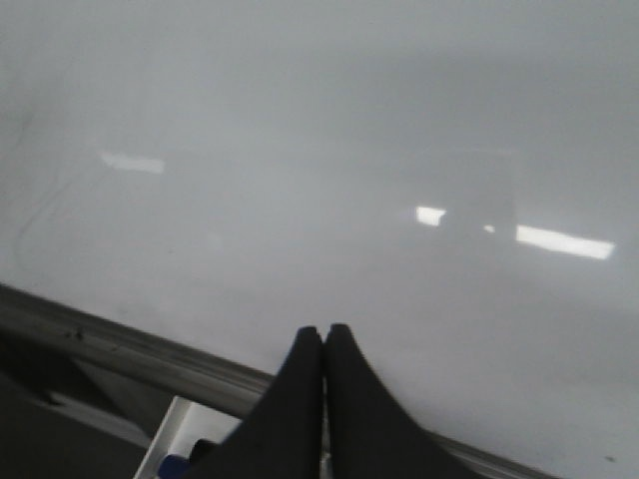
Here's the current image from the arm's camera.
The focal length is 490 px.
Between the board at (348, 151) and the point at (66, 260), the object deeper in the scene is the point at (66, 260).
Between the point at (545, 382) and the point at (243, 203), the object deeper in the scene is the point at (243, 203).
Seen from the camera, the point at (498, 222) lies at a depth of 7.0 inches.
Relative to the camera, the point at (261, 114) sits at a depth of 7.9 inches.
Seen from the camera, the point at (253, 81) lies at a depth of 7.9 inches.
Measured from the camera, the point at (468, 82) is 7.0 inches away.
